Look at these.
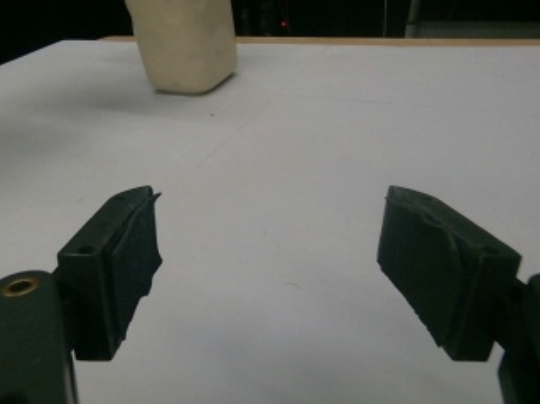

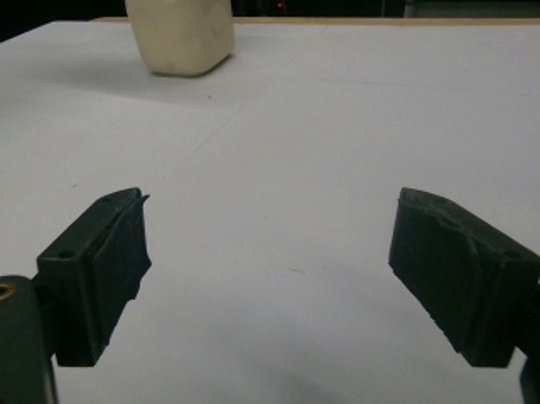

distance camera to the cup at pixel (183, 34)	13 in
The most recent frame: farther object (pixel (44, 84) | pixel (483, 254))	Pixel (44, 84)
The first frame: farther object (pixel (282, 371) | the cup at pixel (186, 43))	The cup at pixel (186, 43)
